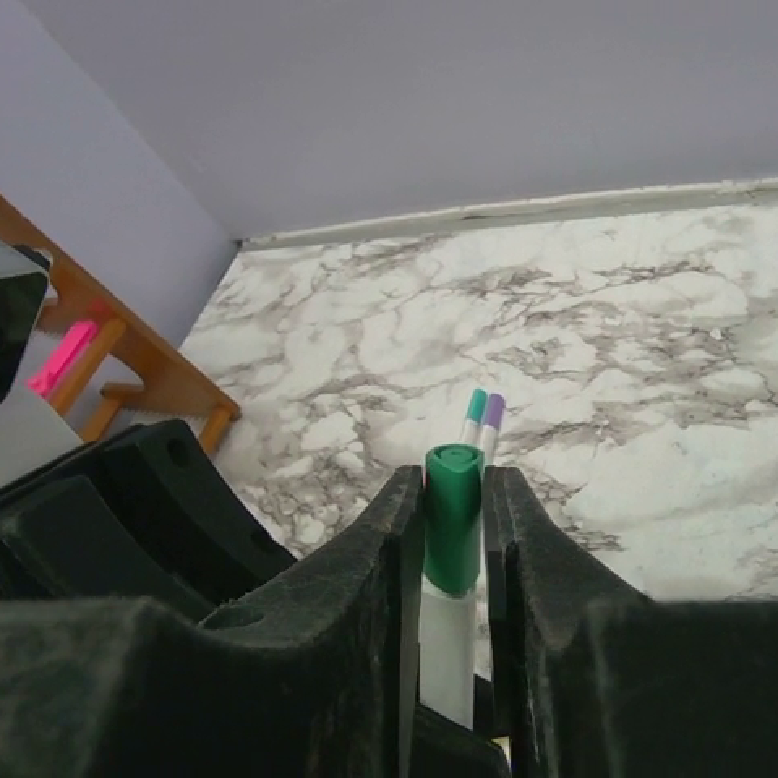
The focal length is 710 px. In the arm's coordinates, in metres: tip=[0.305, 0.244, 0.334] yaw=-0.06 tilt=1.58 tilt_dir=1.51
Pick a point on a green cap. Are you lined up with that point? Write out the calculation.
Green cap: pixel (454, 522)
Where the gripper would land, going straight down: (457, 480)
Error right in the image ≈ 0.000 m
Error up in the image ≈ -0.011 m
Image right, in the arm's axes = (cos(yaw), sin(yaw)) = (cos(-0.06), sin(-0.06)) = (0.998, -0.060)
Image up, in the arm's axes = (-sin(yaw), cos(yaw)) = (0.060, 0.998)
Move = error right × image right + error up × image up = 0.000 × (0.998, -0.060) + (-0.011) × (0.060, 0.998) = (-0.001, -0.011) m
Target = tip + move = (0.305, 0.244) + (-0.001, -0.011) = (0.304, 0.233) m
Distance to move = √((-0.001)² + (-0.011)²) = 0.011 m
Lined up (within 0.02 m)? 0.011 < 0.02, so yes
